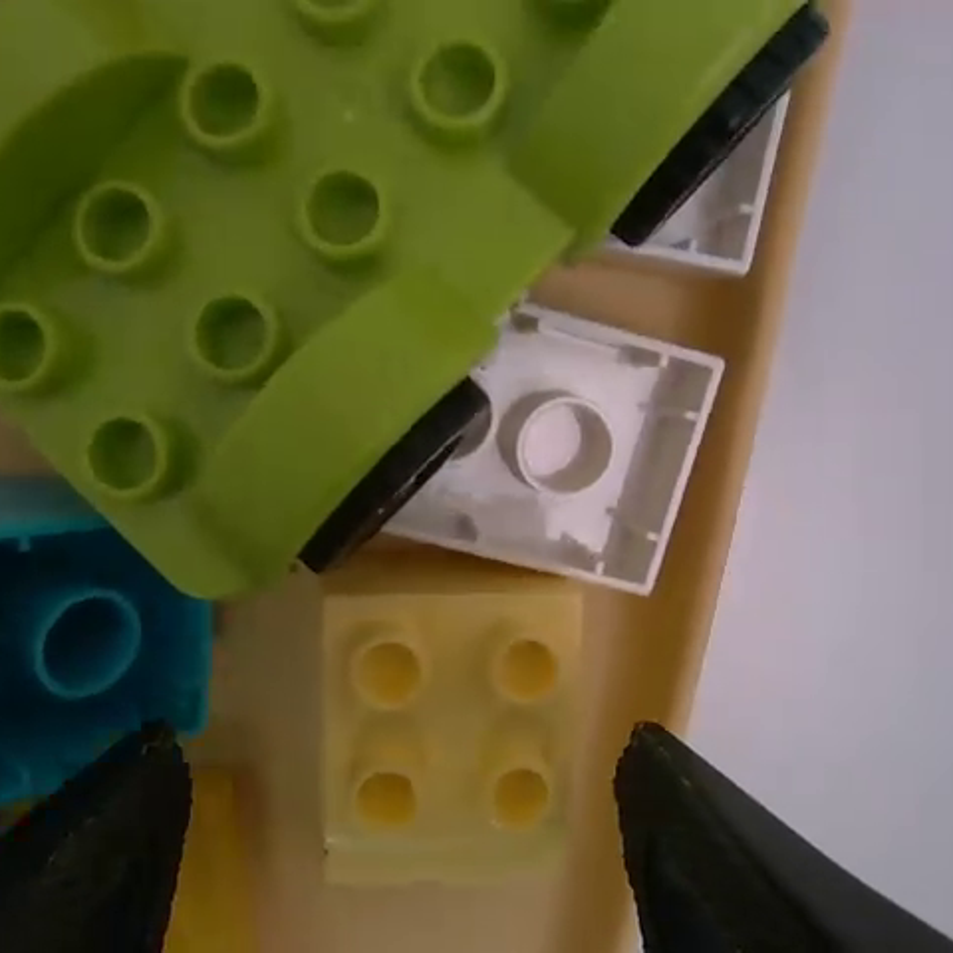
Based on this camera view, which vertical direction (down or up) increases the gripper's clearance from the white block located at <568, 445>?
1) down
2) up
1
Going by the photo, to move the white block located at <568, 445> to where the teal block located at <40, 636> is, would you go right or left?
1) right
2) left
2
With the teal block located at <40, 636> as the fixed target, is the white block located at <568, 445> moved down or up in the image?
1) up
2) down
2
